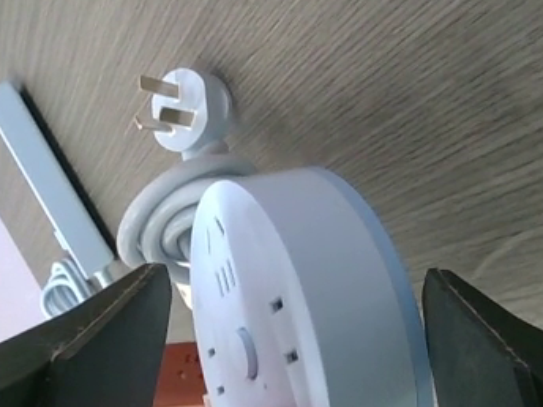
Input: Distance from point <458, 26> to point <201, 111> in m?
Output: Going straight from point <201, 111> to point <458, 26> covers 0.130 metres.
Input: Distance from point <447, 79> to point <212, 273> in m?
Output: Going straight from point <212, 273> to point <447, 79> covers 0.091 metres.
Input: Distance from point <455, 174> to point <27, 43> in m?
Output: Going straight from point <27, 43> to point <455, 174> covers 0.376 metres.
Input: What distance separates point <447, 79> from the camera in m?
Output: The picture puts point <447, 79> at a depth of 0.178 metres.
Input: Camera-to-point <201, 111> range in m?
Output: In camera coordinates, point <201, 111> has a depth of 0.267 metres.
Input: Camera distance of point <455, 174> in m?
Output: The distance from the camera to point <455, 174> comes out to 0.192 metres.
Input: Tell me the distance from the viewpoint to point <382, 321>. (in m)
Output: Measured from the camera, point <382, 321> is 0.133 metres away.
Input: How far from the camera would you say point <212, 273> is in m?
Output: The camera is separated from point <212, 273> by 0.188 metres.
